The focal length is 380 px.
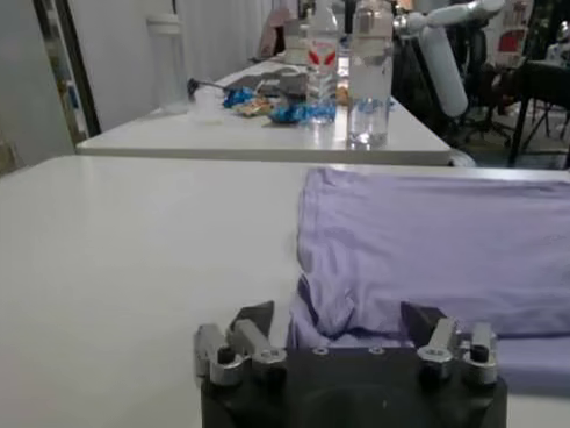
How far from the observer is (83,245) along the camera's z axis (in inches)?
13.25

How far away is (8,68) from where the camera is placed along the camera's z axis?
26.86 inches

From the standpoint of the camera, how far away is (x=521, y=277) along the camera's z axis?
269mm

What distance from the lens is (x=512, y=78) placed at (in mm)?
2726

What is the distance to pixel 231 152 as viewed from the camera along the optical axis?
0.595m

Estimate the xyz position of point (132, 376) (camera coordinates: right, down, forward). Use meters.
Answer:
(-0.080, 0.086, 0.208)

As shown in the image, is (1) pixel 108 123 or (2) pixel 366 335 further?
(1) pixel 108 123

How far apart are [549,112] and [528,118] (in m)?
0.215

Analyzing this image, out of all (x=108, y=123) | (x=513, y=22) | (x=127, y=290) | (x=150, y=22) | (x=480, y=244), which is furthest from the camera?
(x=513, y=22)

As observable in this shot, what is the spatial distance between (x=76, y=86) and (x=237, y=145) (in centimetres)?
153.3

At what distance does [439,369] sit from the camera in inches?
5.73

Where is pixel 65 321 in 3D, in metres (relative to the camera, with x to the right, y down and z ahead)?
(-0.137, 0.068, 0.251)

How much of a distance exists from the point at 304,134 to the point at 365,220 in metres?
0.337

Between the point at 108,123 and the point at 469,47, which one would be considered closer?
the point at 108,123

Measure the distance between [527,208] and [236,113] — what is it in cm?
63.1

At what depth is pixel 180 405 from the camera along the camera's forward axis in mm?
190

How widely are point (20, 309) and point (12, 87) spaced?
57.9 cm

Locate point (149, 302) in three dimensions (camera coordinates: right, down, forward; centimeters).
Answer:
(-9.0, 6.0, 26.3)

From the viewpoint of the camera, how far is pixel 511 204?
386 mm

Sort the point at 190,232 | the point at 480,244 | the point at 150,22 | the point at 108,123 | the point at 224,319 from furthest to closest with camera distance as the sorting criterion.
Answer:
the point at 108,123, the point at 150,22, the point at 190,232, the point at 480,244, the point at 224,319

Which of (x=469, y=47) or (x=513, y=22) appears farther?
(x=513, y=22)

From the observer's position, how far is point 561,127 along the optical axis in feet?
11.627

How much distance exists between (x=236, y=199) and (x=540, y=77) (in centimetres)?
279.0
